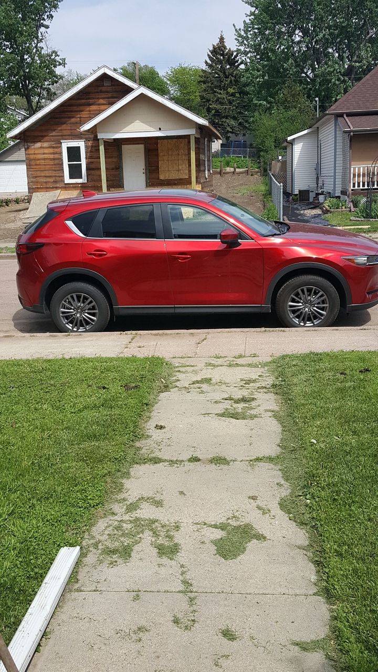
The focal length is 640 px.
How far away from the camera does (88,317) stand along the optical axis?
805 centimetres

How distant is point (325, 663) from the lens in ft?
7.97

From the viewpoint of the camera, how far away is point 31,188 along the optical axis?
86.4 feet

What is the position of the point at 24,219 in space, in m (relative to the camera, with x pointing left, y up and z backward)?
(6.97, 4.95, -27.12)

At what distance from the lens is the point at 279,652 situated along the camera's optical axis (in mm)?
2498

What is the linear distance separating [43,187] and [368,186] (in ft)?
43.9

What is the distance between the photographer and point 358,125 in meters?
26.0

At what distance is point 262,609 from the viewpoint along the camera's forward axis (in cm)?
274

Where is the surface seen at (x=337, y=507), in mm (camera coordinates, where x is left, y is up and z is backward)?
(-798, -919, -3434)

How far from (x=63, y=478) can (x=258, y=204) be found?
26310 millimetres

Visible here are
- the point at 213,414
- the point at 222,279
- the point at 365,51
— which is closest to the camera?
the point at 213,414

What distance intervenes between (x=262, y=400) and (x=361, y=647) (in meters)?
2.87

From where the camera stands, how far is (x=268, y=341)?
7.05 m

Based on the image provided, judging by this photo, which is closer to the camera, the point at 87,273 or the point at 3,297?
the point at 87,273

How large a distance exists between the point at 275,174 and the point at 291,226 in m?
37.5

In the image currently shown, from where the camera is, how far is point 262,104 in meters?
60.6

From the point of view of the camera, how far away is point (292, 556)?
311 centimetres

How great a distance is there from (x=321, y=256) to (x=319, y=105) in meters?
58.4

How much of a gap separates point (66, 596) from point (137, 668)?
0.57 metres

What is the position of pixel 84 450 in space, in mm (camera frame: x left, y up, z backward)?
(702, -773, -4316)

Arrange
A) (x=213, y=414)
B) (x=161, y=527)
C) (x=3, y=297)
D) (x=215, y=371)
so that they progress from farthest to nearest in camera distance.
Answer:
(x=3, y=297) > (x=215, y=371) > (x=213, y=414) > (x=161, y=527)

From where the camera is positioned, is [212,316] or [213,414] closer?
[213,414]
